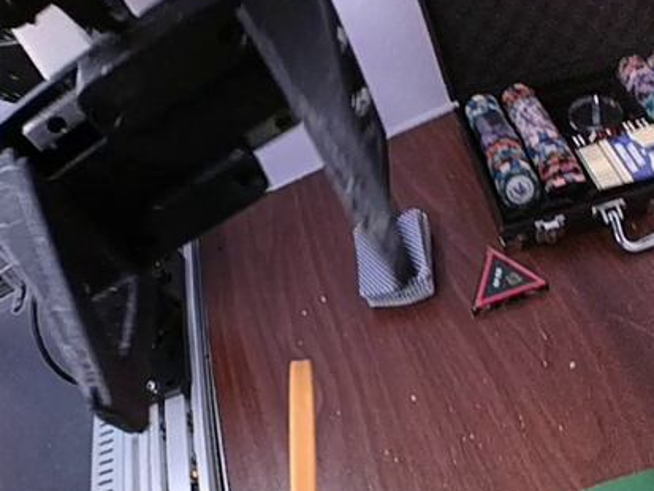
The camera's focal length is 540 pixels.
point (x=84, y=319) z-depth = 10.8 cm.
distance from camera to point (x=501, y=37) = 55.6 cm.
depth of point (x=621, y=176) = 43.9 cm.
